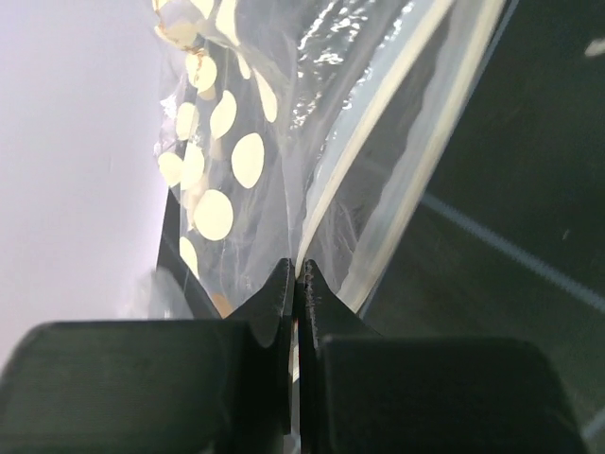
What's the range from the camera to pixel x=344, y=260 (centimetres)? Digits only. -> 16.7
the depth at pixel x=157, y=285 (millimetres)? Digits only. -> 476
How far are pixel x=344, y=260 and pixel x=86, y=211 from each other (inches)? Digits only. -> 14.3
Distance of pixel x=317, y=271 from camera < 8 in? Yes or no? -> yes
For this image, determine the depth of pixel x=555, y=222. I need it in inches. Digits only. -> 5.7
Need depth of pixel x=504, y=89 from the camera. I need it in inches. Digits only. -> 6.2
